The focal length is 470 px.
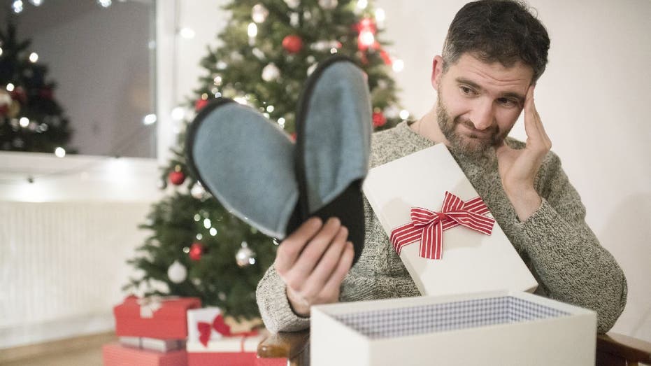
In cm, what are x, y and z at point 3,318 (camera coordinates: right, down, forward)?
(-169, 71, 246)

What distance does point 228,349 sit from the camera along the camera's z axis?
178 cm

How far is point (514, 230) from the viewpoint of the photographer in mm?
1155

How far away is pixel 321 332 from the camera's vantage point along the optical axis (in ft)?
1.78

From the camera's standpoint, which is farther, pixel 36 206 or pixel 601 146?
pixel 36 206

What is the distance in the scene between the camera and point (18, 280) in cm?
250

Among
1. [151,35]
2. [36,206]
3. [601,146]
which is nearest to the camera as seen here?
[601,146]

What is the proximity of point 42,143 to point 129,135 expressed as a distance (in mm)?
496

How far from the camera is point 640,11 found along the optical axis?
145cm

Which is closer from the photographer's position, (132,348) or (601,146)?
(601,146)

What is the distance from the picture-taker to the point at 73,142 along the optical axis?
9.28 feet

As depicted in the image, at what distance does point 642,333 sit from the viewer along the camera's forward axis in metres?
1.55

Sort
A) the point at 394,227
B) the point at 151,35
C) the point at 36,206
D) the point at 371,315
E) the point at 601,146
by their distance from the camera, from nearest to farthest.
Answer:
the point at 371,315 < the point at 394,227 < the point at 601,146 < the point at 36,206 < the point at 151,35

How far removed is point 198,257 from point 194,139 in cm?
165

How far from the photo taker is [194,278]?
6.91ft

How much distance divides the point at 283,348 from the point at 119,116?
101 inches

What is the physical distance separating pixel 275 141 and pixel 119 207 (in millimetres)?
2578

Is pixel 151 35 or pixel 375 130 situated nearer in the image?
pixel 375 130

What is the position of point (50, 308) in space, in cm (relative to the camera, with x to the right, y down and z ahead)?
(-152, 69, 260)

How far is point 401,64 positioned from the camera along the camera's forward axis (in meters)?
2.35

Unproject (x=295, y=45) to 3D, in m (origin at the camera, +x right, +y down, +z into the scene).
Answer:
(-0.13, -0.60, 2.03)

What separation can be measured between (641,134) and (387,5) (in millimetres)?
1592

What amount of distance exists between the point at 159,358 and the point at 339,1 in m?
1.78
